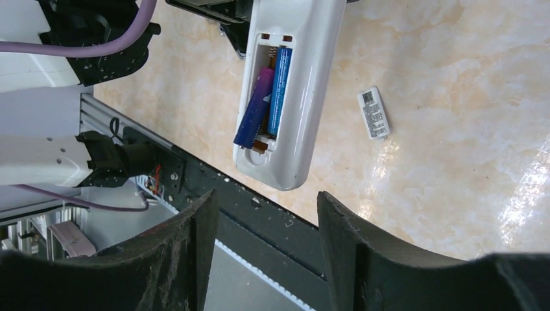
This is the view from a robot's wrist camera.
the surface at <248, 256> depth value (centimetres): 45.2
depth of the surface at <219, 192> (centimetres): 47.3
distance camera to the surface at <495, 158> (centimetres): 26.3
